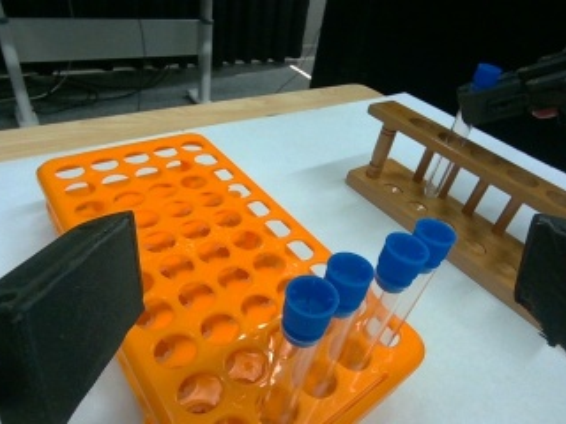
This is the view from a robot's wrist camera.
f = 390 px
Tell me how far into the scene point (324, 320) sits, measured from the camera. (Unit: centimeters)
11.3 cm
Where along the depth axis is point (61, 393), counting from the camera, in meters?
0.062 m
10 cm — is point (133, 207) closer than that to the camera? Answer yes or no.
No
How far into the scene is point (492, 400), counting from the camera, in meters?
0.225 m
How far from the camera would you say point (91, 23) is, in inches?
57.9 in
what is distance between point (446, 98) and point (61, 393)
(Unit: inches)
51.1 in
